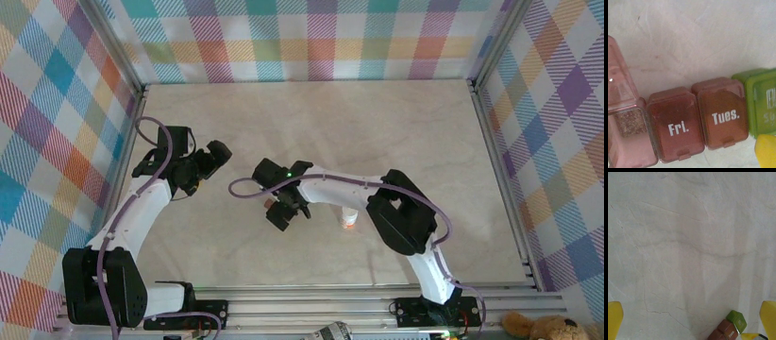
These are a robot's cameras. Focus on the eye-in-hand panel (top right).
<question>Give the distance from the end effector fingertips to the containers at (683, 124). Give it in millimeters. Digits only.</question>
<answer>15</answer>
